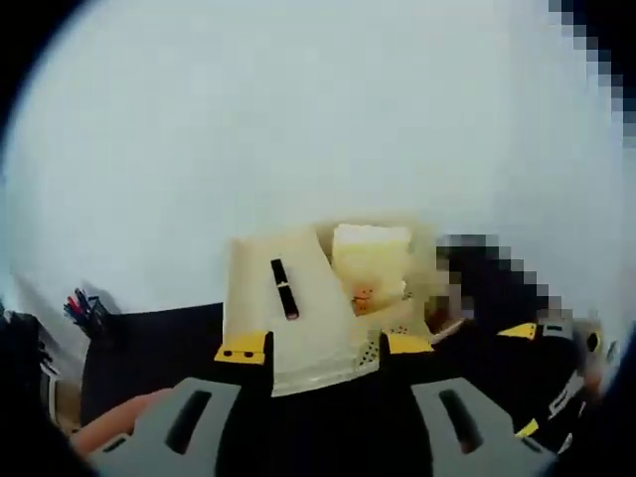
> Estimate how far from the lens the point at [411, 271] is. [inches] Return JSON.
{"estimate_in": 13}
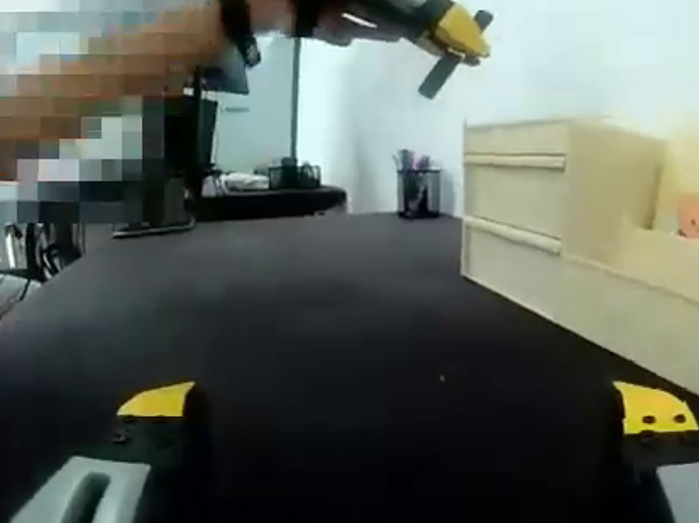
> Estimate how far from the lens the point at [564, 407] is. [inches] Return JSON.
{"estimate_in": 6}
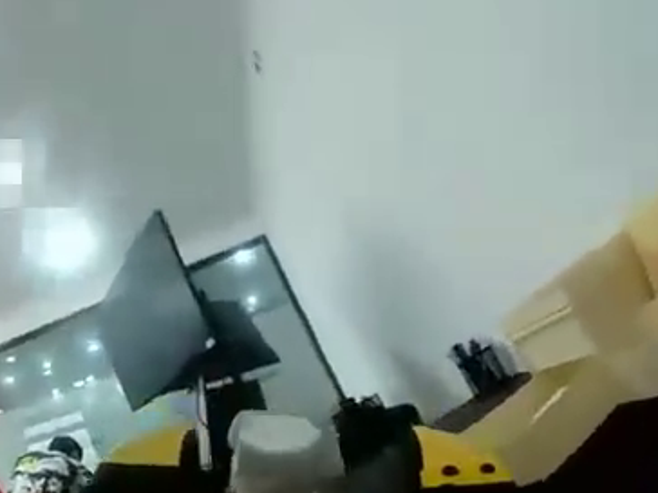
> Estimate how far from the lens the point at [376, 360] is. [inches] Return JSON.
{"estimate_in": 66}
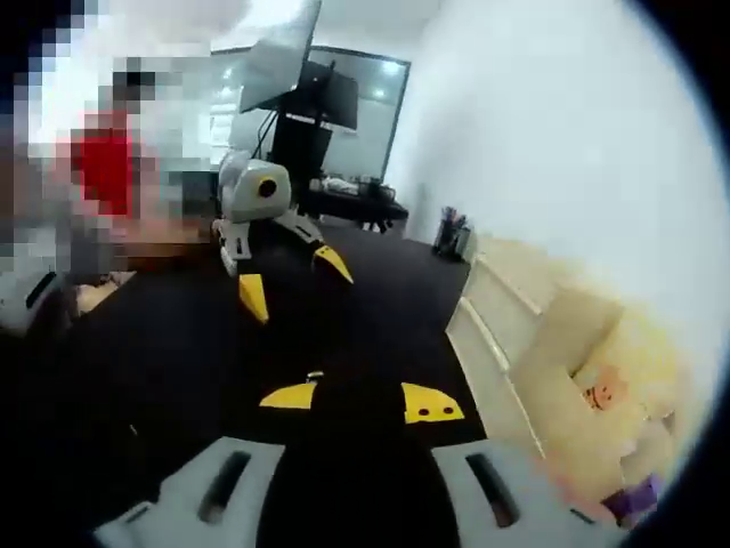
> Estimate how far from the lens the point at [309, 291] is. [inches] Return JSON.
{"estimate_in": 13}
